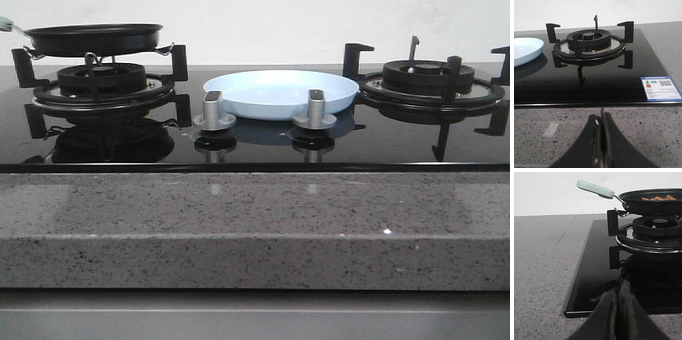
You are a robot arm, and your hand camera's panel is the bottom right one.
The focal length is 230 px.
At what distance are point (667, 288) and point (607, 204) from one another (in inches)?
18.67

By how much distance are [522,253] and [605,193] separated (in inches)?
7.35

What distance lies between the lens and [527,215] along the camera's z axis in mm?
739

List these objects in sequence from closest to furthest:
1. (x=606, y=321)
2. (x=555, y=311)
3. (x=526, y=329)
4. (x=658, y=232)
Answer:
1. (x=606, y=321)
2. (x=526, y=329)
3. (x=555, y=311)
4. (x=658, y=232)

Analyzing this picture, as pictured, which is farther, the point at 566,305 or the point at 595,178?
the point at 595,178

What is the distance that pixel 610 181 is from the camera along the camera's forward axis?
68.2 cm

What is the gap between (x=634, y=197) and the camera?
48.6cm

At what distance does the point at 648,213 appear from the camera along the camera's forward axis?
1.211 feet

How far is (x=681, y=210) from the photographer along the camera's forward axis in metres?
0.36

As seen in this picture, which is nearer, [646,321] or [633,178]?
[646,321]

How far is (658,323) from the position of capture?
229 millimetres

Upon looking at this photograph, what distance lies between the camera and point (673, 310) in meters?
0.24

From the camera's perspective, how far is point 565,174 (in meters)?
0.68

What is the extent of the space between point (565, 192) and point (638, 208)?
38.1cm

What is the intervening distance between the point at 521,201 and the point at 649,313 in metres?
0.59

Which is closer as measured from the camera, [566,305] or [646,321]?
[646,321]

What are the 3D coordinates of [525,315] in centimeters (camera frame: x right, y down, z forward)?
(-7.8, 6.5, 26.3)

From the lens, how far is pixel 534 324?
24.8 cm

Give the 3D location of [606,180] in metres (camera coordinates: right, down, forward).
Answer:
(0.025, -0.222, 0.683)

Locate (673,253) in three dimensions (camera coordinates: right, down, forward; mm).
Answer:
(124, -4, 375)

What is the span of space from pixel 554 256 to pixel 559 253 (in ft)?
0.04

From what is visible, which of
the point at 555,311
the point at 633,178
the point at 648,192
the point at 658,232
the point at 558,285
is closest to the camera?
the point at 555,311

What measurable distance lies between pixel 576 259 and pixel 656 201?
0.16 meters
